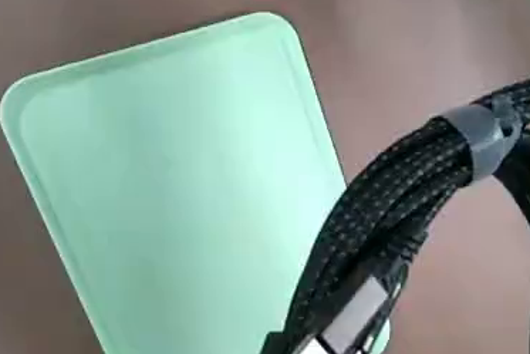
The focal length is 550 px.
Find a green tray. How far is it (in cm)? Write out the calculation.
Position in the image: (178, 161)
Edges: (64, 264), (333, 149)
Size in pixels = sqrt((333 - 64)**2 + (264 - 149)**2) = 293 px
Physical size ~ 27.1 cm
Distance = focal length * physical size / size in pixels = 550 * 27.1 / 293 = 50.9 cm
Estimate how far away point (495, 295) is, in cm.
67.8
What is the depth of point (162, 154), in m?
0.502
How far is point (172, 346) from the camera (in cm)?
51.8
